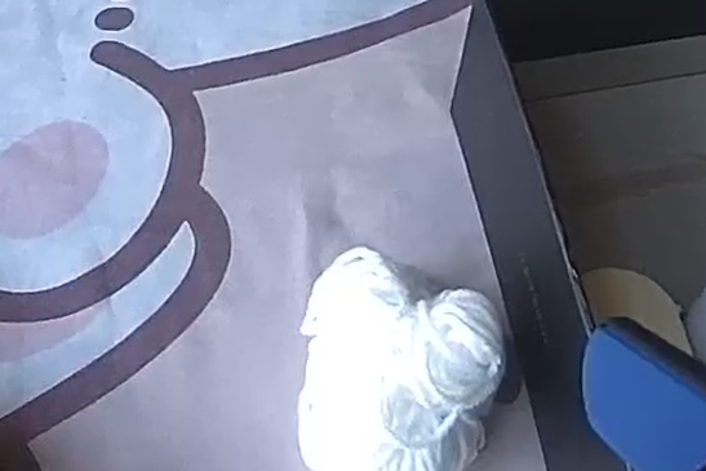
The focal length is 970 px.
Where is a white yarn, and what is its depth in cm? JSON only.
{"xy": [400, 369], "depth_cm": 24.6}
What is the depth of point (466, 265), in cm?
30.6
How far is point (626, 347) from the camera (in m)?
0.123
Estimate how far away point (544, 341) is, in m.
0.260
